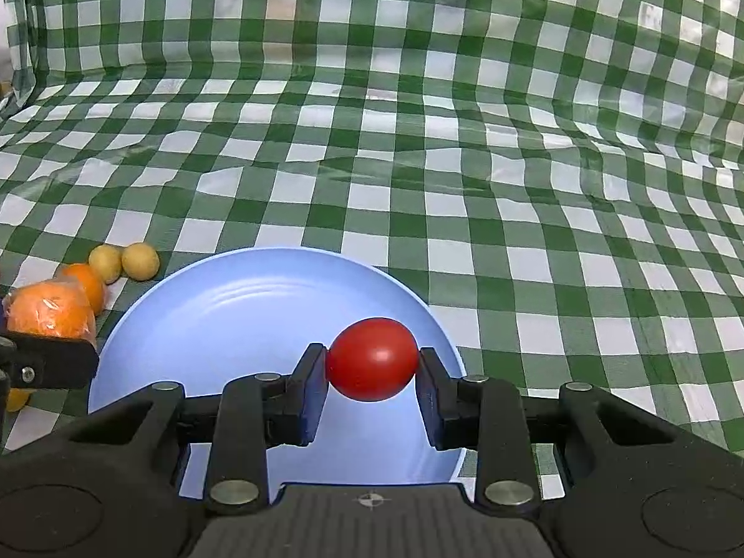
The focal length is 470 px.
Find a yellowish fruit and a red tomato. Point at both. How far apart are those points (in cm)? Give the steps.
Yellowish fruit: at (139, 261), depth ≈ 29.0 cm
Red tomato: at (371, 363), depth ≈ 13.1 cm
Offset across the image ≈ 16.0 cm
Depth offset = 29.0 - 13.1 = 15.9 cm
Distance = √(offset across the image² + depth offset²) = √(16.0² + 15.9²) = 22.6 cm
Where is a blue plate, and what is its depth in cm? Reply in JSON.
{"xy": [239, 312], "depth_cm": 27.6}
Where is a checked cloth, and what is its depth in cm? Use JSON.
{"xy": [565, 81], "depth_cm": 49.3}
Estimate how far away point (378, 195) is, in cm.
37.2
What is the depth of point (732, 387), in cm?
26.2
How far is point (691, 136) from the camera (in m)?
0.496
